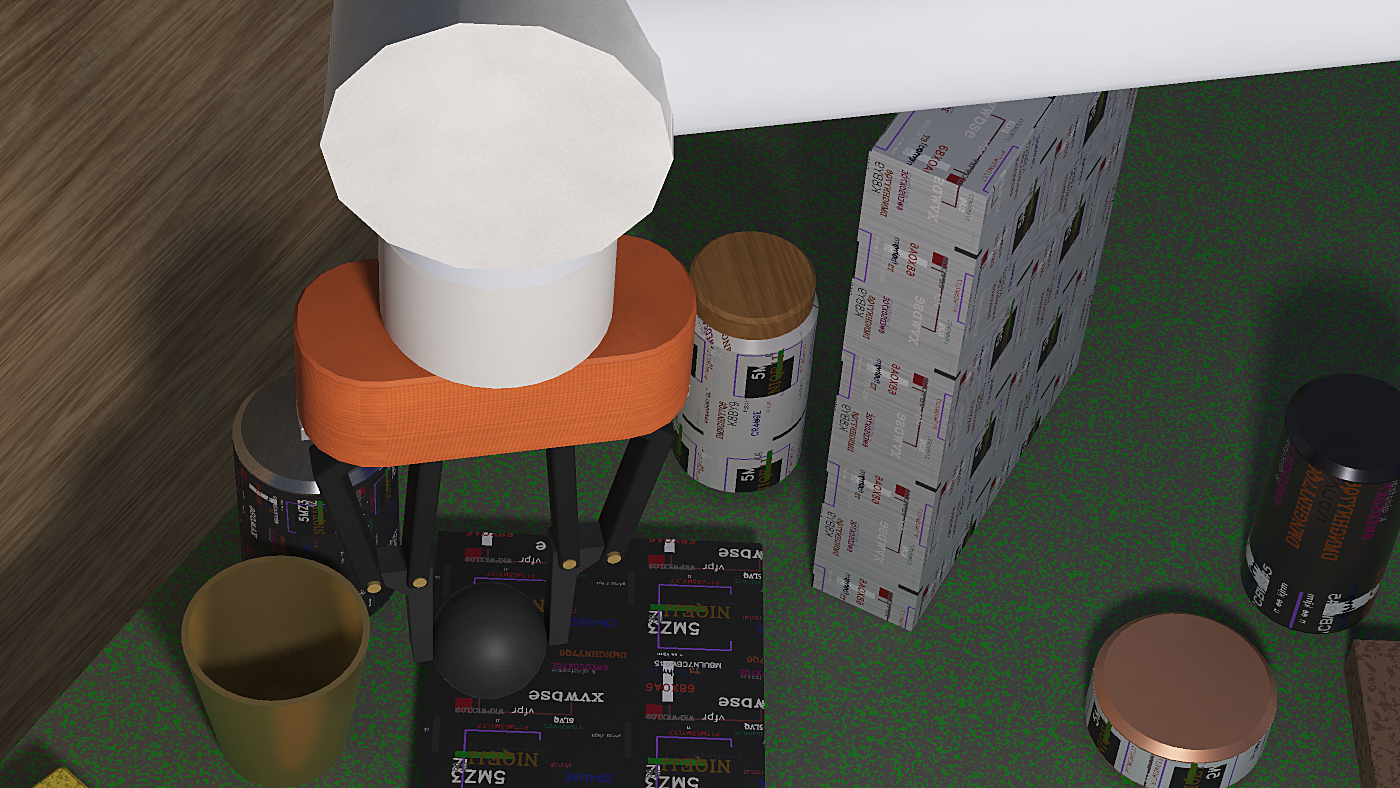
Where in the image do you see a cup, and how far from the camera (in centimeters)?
(275, 656), 149.2 centimeters

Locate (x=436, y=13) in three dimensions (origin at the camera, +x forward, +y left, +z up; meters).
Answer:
(0.832, 0.067, 0.097)

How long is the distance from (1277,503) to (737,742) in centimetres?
27.6

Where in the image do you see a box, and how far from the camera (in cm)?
[959, 328], 138.7 cm

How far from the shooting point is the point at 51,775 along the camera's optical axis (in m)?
1.420

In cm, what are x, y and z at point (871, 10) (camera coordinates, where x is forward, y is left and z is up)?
(85.1, -4.5, 10.0)

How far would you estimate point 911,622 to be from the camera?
5.062 feet

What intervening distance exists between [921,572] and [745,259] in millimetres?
168

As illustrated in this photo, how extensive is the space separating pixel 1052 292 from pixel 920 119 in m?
0.201

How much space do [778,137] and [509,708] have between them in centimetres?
41.9

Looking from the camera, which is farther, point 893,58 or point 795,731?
point 795,731

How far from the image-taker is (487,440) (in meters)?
0.989

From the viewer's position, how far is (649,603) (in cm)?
152.3

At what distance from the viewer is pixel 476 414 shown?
3.210 feet

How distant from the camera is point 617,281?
0.992m

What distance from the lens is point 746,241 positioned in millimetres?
1534

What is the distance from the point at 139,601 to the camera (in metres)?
1.911
